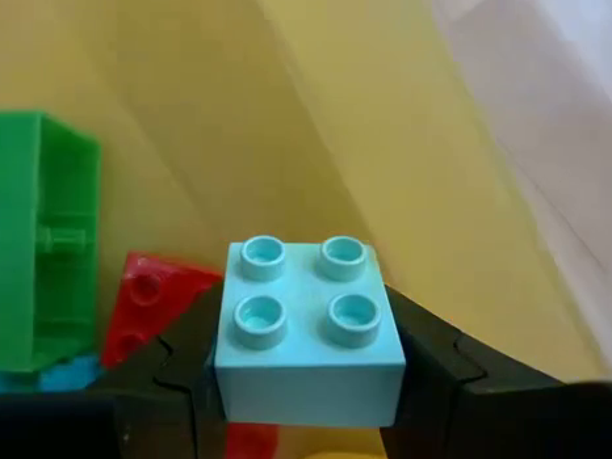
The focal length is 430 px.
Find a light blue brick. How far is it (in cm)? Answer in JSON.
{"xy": [309, 370], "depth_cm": 7.3}
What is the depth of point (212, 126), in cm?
13.8
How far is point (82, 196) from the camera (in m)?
0.13
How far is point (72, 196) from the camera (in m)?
0.12
